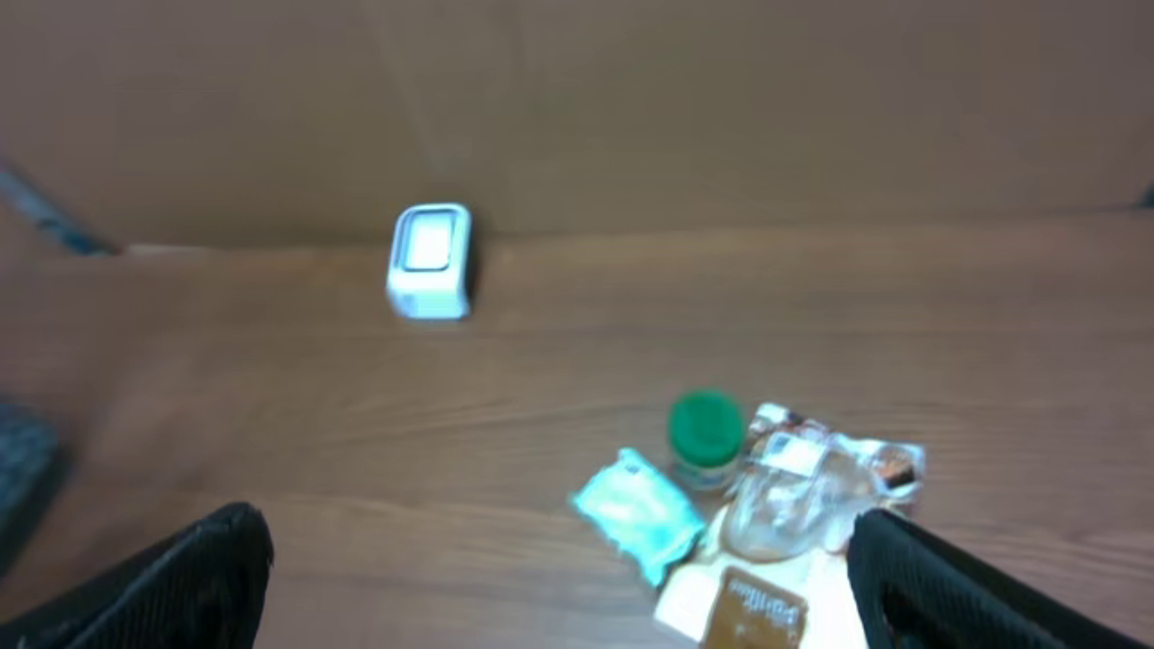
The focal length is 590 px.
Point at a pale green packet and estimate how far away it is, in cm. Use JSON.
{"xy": [631, 502], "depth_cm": 52.8}
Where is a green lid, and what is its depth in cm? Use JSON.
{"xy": [707, 429], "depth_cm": 49.6}
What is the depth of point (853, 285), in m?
0.659
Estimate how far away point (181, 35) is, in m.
0.627
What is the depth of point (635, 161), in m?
0.684
